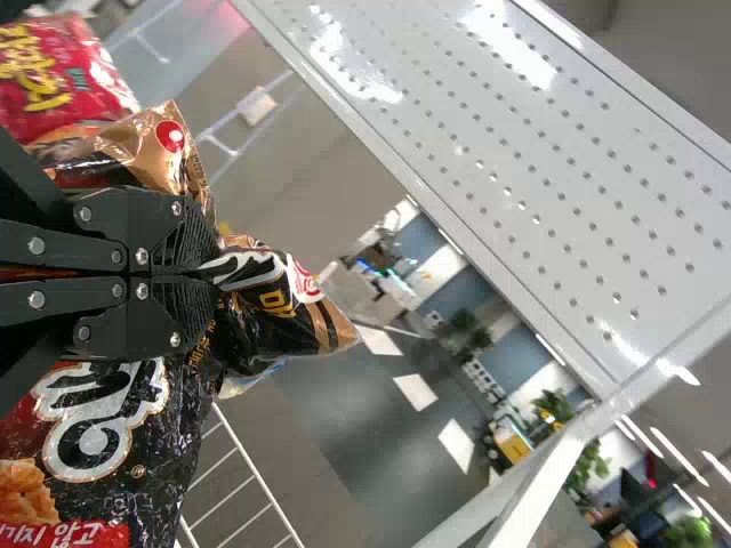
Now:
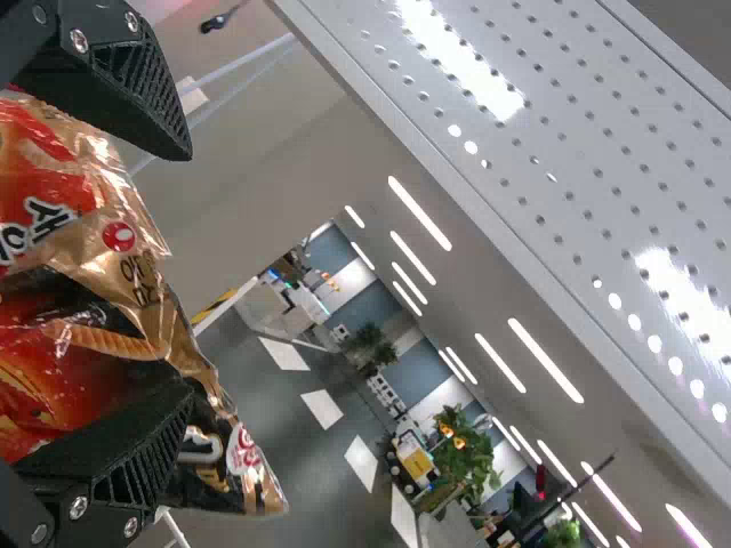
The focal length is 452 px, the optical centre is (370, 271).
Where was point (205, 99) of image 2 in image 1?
[271, 104]
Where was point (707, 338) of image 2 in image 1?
[567, 249]
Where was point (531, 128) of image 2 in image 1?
[439, 102]
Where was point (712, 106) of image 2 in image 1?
[587, 66]
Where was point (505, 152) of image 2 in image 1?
[418, 123]
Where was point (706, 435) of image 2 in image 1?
[559, 320]
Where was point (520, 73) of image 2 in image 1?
[433, 61]
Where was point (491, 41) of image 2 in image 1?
[413, 39]
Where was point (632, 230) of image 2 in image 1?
[513, 171]
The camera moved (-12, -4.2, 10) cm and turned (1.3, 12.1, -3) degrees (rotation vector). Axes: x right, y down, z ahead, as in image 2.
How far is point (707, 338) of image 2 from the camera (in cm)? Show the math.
In image 1: (567, 249)
Lens distortion: small
With the camera's turn undone = (567, 249) rotated by (-1.3, -12.1, 3) degrees = (462, 268)
Shift in x = 462 − 707 = -245 px
Pixels from centre = 462 − 370 = 92 px
Depth = (focal length × move right − pixels from centre × move ahead) / shift = (452 × (-12) − 92 × 10) / (-245) = (-5424 − 920) / (-245) = -6344 / (-245) = 25.9 cm
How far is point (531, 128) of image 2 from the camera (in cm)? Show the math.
In image 1: (439, 102)
Lens distortion: small
With the camera's turn undone = (439, 102) rotated by (-1.3, -12.1, 3) degrees = (351, 117)
Shift in x = 351 − 531 = -180 px
Pixels from centre = 351 − 370 = -19 px
Depth = (focal length × move right − pixels from centre × move ahead) / shift = (452 × (-12) − (-19) × 10) / (-180) = (-5424 − (-190)) / (-180) = -5234 / (-180) = 29.1 cm
